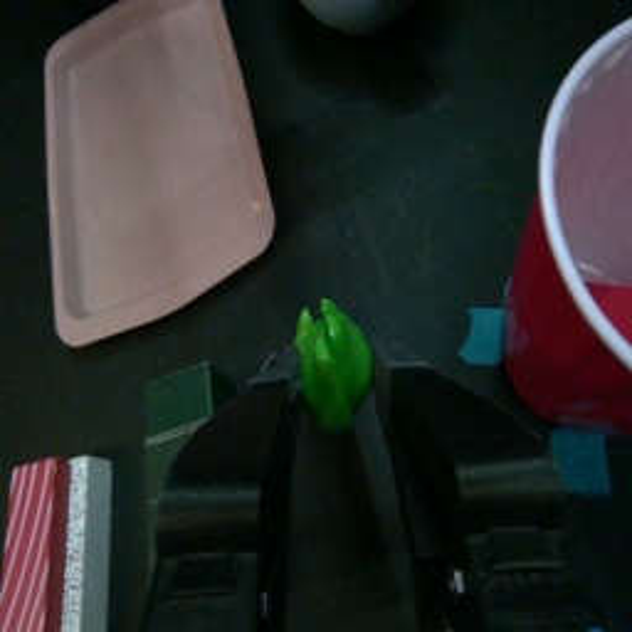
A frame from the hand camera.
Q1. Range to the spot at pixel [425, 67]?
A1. Approx. 25.1 centimeters

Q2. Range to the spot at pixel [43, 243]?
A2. Approx. 26.2 centimeters

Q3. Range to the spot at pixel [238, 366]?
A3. Approx. 21.1 centimeters

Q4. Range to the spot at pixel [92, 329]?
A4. Approx. 22.7 centimeters

